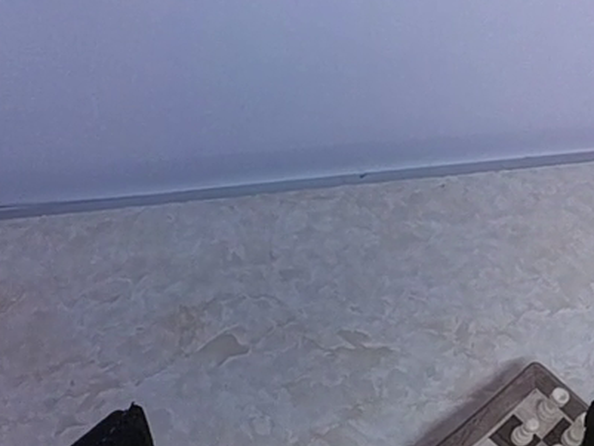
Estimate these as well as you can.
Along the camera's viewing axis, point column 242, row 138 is 0.575m out.
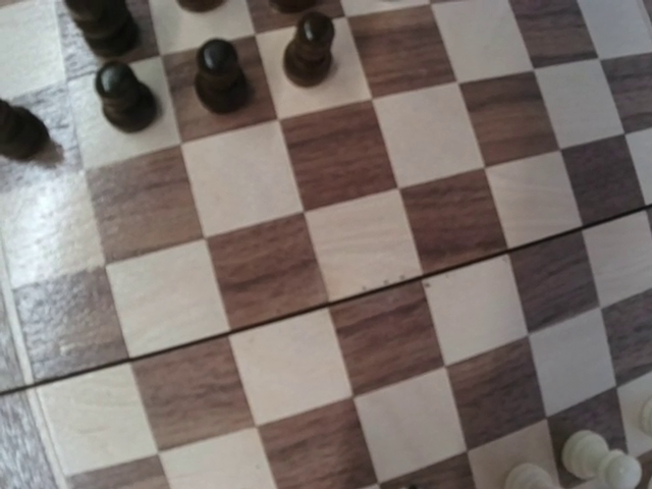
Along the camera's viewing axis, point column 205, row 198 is 0.152m out.
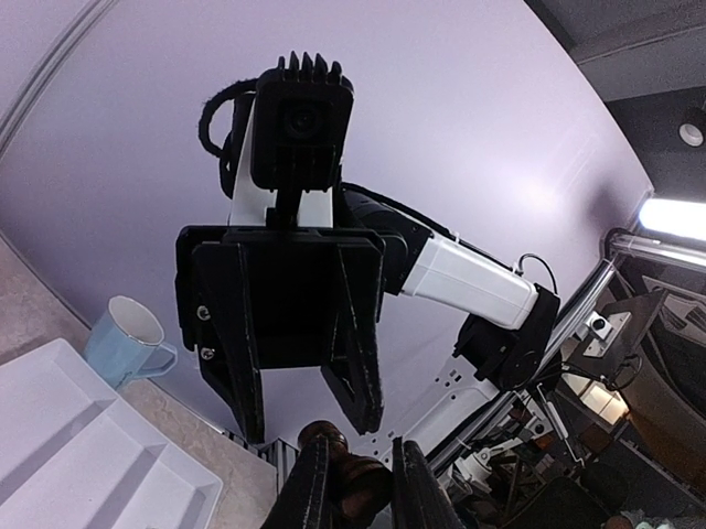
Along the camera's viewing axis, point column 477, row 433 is 0.696m out.
